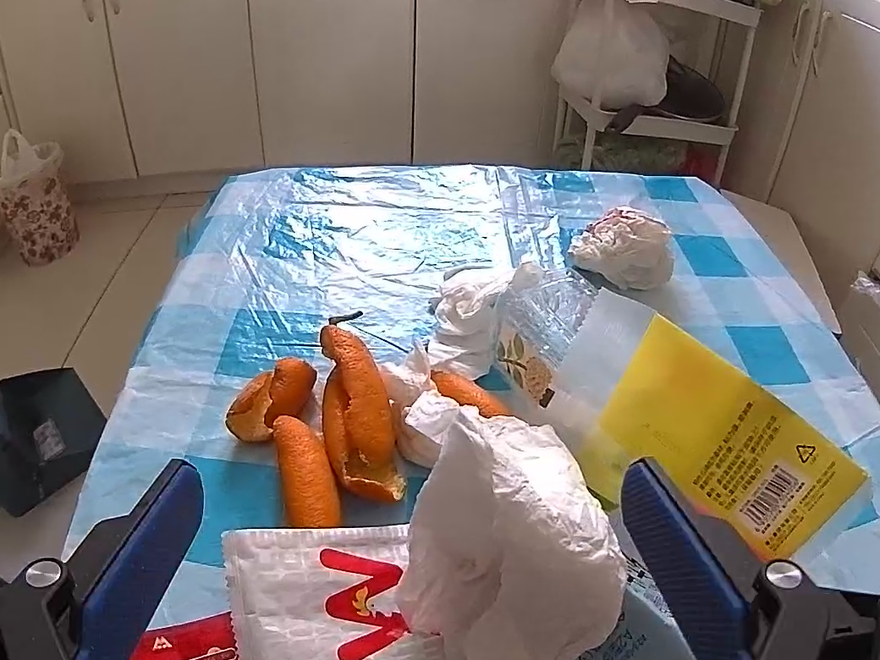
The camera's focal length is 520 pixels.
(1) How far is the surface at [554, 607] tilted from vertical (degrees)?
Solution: 23°.
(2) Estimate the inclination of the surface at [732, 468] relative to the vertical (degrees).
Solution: 26°.
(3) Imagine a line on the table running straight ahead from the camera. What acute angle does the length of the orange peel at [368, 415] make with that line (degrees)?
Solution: 23°.
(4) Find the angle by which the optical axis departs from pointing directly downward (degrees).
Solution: 47°.
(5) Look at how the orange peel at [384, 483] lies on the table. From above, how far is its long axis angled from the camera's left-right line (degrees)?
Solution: 56°.
